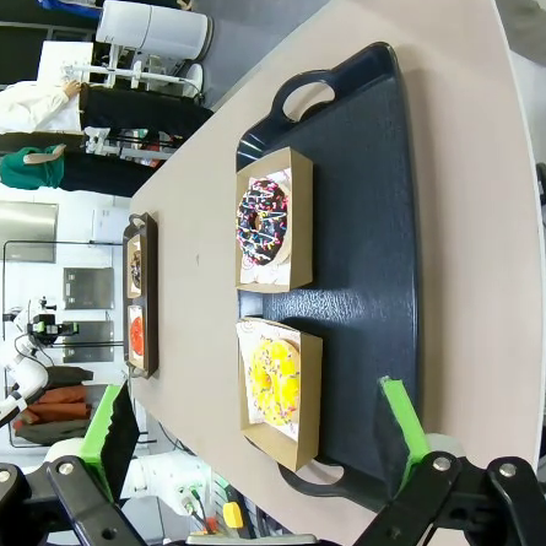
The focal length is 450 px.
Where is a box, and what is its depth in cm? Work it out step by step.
Pixel: (285, 166)
Edges: (273, 152), (273, 292)
Span in pixels = 292 - 152 = 140 px
Physical span ≈ 14.8 cm
Distance = focal length * physical span / span in pixels = 450 * 14.8 / 140 = 47.6 cm
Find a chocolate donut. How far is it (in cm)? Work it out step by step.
Pixel: (263, 206)
Edges: (262, 179), (262, 264)
Span in pixels = 264 - 179 = 85 px
Physical span ≈ 9.2 cm
Distance = focal length * physical span / span in pixels = 450 * 9.2 / 85 = 48.7 cm
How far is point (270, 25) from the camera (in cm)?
224.2
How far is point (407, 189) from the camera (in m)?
0.336
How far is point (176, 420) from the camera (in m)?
0.862
